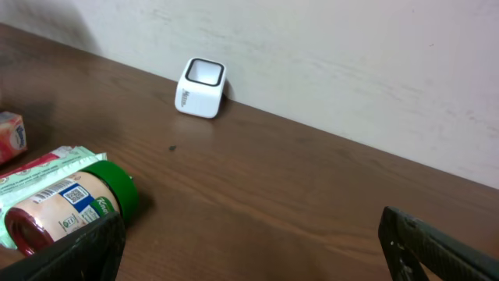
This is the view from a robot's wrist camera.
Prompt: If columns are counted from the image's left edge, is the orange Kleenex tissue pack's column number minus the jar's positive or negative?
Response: negative

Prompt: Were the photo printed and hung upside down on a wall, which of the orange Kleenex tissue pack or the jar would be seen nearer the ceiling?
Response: the jar

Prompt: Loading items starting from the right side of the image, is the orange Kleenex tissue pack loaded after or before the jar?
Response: after

